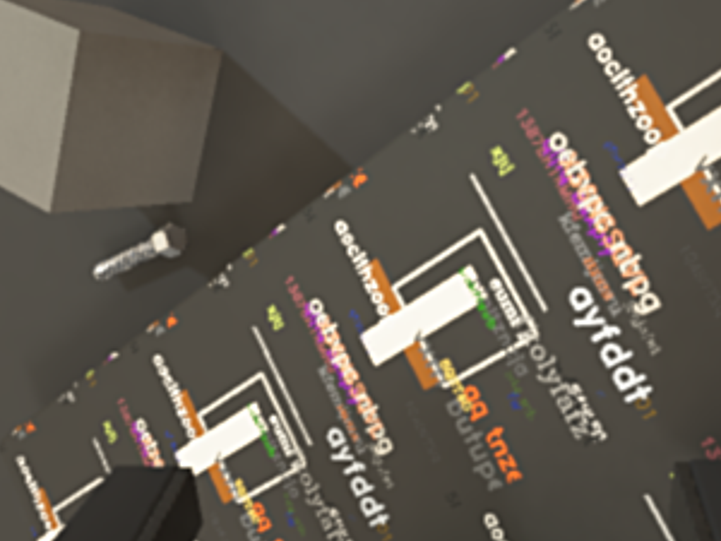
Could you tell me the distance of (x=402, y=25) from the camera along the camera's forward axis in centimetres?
14.9

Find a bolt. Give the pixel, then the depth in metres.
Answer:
(164, 244), 0.185 metres

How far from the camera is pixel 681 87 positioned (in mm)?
108

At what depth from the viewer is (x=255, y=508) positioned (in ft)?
0.55

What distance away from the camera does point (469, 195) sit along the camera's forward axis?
5.14 inches

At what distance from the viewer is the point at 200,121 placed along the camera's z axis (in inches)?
7.09

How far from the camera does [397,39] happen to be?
15.1cm

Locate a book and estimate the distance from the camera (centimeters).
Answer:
(647, 316), 11.5 centimeters
